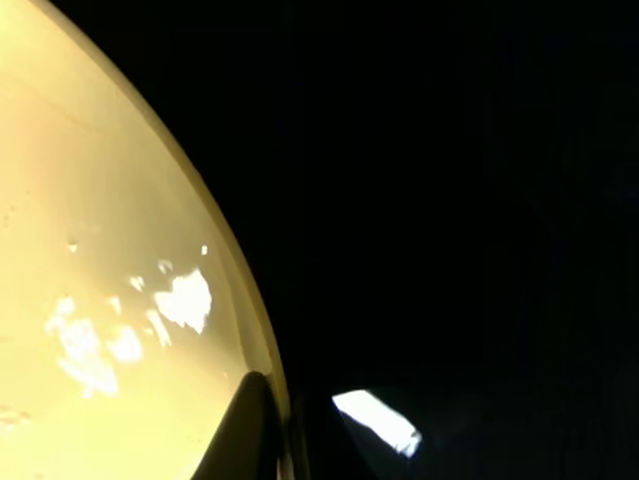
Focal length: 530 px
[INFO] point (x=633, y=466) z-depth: 10.5 cm.
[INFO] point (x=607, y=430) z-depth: 10.3 cm.
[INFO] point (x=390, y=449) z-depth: 10.9 cm.
